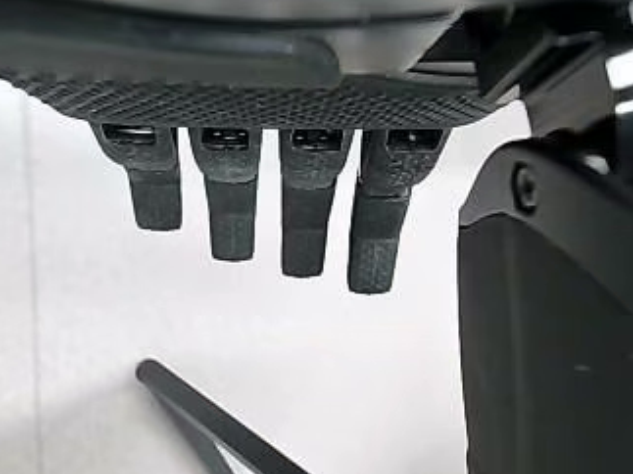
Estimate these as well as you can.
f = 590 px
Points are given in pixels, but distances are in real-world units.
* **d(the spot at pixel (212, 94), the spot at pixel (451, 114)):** 3.7 cm
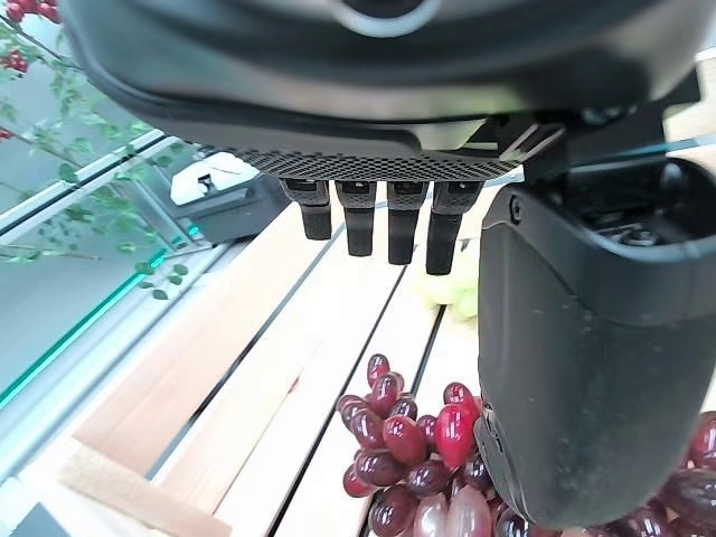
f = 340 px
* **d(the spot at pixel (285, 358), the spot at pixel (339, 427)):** 8.3 cm
